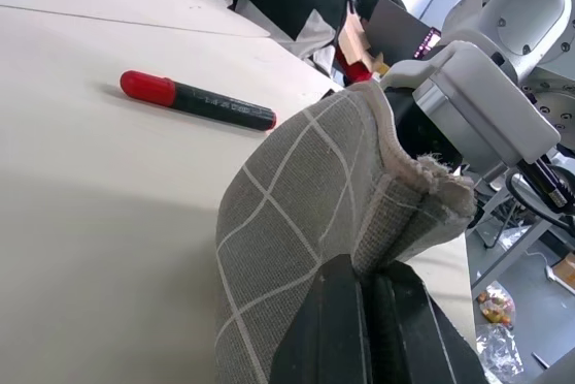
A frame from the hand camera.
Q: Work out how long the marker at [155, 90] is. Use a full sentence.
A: Taking its longest dimension, the marker at [155, 90] measures about 4.9 inches.
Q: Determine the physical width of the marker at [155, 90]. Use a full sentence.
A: Width-wise, the marker at [155, 90] comes in at 0.8 inches.
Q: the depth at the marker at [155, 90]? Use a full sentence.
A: Seen from the camera, the marker at [155, 90] lies at a depth of 11.0 inches.
